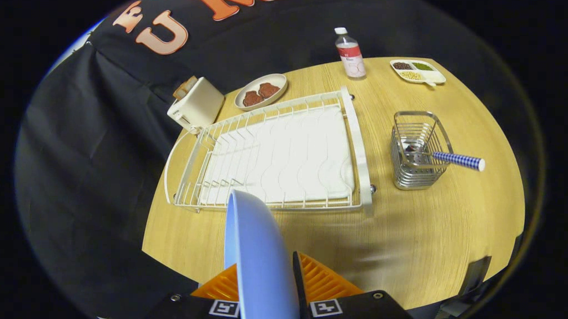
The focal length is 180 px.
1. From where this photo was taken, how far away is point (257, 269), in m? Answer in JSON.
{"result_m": 0.073}
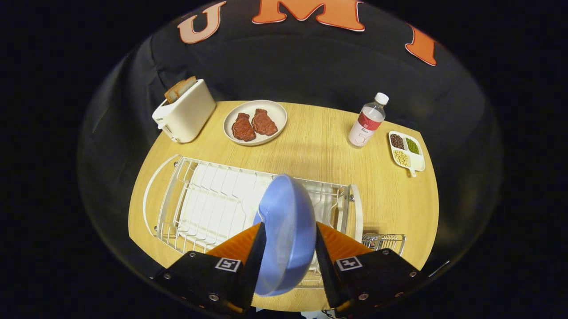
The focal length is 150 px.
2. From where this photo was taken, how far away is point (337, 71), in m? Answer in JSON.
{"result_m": 0.365}
